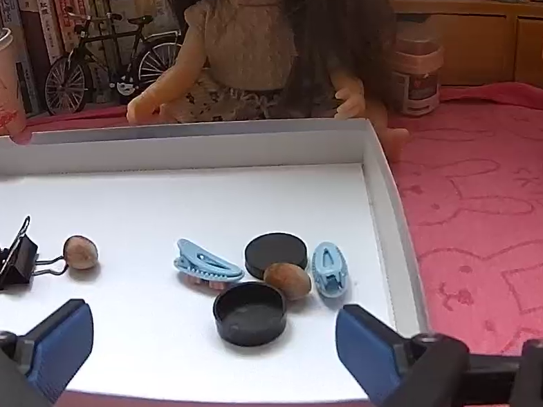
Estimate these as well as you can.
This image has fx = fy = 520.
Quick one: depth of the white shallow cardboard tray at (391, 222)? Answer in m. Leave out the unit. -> 0.256
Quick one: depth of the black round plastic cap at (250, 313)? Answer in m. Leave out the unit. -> 0.235
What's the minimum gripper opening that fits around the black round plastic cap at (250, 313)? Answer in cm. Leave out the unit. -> 3.3
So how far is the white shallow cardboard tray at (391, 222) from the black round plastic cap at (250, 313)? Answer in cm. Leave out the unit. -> 8.7
